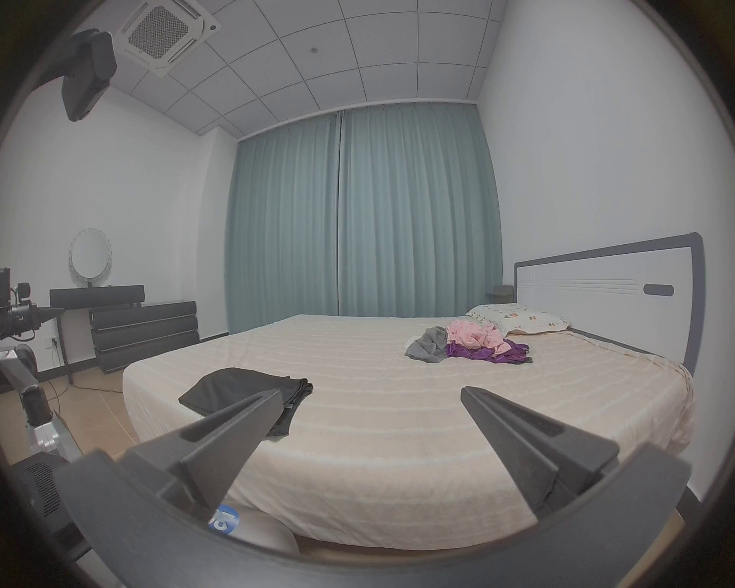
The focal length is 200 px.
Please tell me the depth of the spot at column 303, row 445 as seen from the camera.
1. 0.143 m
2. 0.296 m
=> 2
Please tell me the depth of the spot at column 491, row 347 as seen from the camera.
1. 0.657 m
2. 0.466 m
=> 1
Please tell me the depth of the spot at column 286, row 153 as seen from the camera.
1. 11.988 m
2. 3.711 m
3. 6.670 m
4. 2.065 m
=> 4
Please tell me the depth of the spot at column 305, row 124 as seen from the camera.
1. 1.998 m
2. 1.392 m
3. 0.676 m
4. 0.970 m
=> 1
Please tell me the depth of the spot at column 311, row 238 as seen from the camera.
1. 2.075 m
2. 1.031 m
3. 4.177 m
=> 1
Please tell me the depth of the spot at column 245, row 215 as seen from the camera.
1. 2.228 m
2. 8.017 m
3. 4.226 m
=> 1
